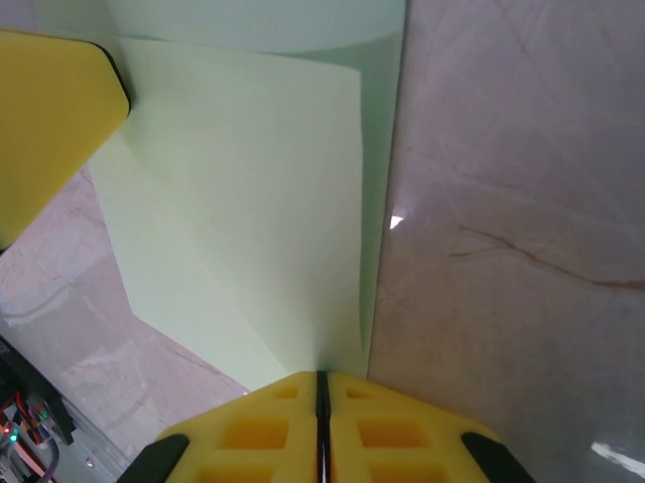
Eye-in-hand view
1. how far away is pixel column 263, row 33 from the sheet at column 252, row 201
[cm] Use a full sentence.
Pixel column 263, row 33 lies at a distance from the sheet at column 252, row 201 of about 3.2 centimetres.
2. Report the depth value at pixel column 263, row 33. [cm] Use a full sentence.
Along the camera's viewing axis, pixel column 263, row 33 is 6.3 centimetres out.
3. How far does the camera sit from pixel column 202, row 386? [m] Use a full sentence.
The camera is separated from pixel column 202, row 386 by 0.139 metres.
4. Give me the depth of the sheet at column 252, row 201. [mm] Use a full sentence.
The sheet at column 252, row 201 lies at roughly 81 millimetres from the camera.
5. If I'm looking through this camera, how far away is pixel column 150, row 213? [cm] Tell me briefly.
Pixel column 150, row 213 sits 10.8 centimetres from the camera.
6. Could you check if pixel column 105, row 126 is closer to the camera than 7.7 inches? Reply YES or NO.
YES
